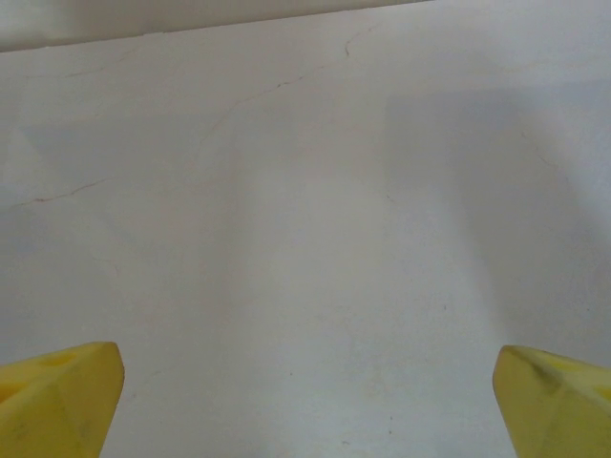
> If I'm looking through this camera, how far away is the spot at column 450, row 363 in m?
approx. 0.149 meters
> The spot at column 450, row 363 from the spot at column 153, row 434, distance in m?
approx. 0.122 meters
> How far from the camera would you say the spot at column 516, row 217 is in m?
approx. 0.186 meters
> From this vantage point, how far off is the spot at column 199, row 26 in m?
approx. 0.415 meters
> The spot at column 195, row 412 vs the spot at column 144, row 144: is the first one farther from the camera? Reply YES or NO.
NO
> Which is further off, the spot at column 153, row 434 or the spot at column 274, row 292?
the spot at column 274, row 292
> Please give distance of the spot at column 274, row 292 from the spot at column 199, row 26. (Unit: m)
approx. 0.363 meters
> Distance, the spot at column 195, row 412 to the spot at column 144, row 144 in m?
approx. 0.194 meters
